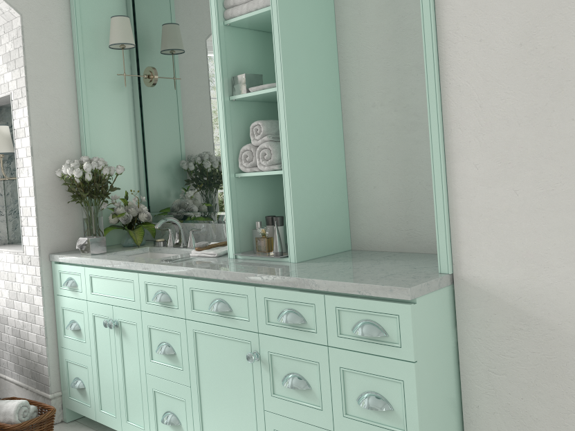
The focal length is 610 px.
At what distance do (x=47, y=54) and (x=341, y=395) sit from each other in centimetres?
305

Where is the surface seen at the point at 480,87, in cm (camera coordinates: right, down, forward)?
(72, -48, 227)

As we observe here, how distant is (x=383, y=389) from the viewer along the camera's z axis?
2.37 metres

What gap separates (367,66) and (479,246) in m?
1.21

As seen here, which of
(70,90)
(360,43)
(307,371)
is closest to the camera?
(307,371)

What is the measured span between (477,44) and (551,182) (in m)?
0.58

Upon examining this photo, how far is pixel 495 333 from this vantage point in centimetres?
235

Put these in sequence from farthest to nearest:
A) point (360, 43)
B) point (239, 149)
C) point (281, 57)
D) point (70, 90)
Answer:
point (70, 90) > point (239, 149) > point (360, 43) > point (281, 57)

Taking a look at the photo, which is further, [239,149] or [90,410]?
[90,410]

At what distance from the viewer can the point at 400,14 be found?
9.65 ft

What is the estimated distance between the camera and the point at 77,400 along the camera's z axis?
4.07 metres

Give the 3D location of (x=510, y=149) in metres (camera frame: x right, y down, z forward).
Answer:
(0.81, -0.24, 2.22)

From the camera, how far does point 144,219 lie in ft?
13.9

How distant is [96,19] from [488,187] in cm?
320

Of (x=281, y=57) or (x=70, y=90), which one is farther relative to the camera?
(x=70, y=90)

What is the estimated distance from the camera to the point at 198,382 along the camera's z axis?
315 centimetres

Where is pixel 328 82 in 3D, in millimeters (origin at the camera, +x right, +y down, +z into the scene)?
(213, -694, 3168)

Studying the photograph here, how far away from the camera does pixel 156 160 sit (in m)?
4.44

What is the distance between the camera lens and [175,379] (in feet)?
10.8

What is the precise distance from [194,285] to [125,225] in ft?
4.35

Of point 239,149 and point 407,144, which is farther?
point 239,149

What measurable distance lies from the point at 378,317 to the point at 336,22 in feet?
5.44

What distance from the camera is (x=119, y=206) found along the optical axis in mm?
4234
